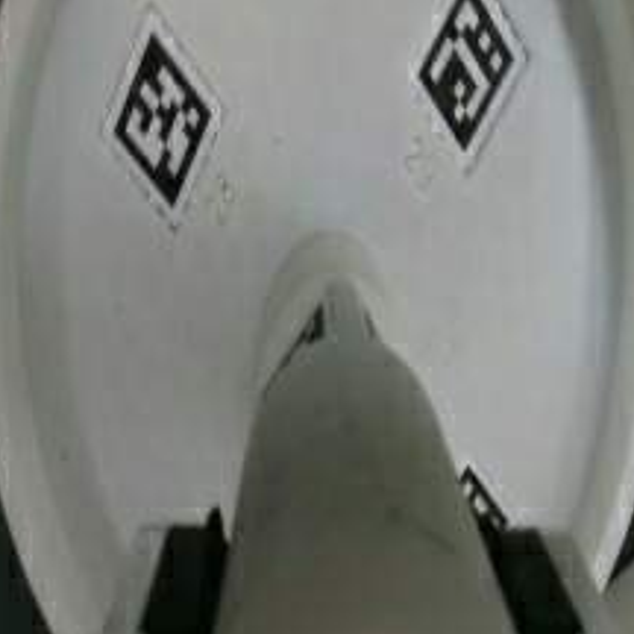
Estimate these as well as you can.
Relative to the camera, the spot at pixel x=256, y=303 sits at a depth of 0.148 m.
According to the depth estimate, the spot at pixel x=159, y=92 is 0.135 m from the camera.
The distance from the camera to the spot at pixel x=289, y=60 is 0.135 m.
